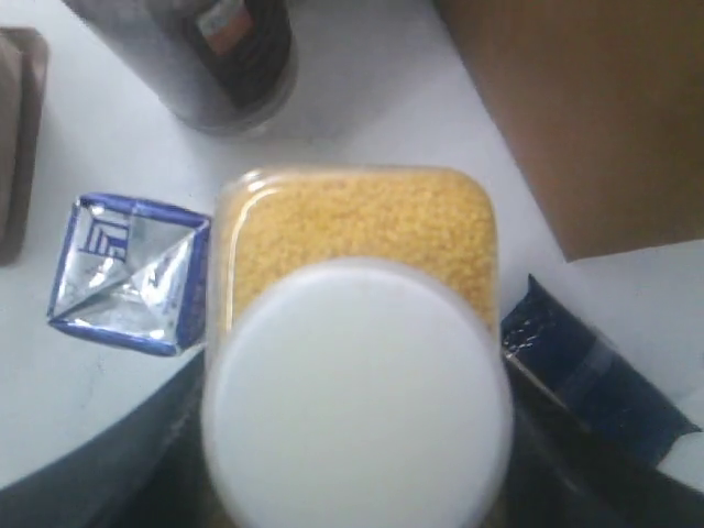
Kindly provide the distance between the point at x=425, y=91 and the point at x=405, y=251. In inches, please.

8.0 in

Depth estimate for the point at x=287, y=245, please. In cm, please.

9.2 cm

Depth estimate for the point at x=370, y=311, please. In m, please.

0.072 m

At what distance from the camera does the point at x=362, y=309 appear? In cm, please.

7.2 cm

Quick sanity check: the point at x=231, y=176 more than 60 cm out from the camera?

no

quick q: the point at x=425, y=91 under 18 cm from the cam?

no

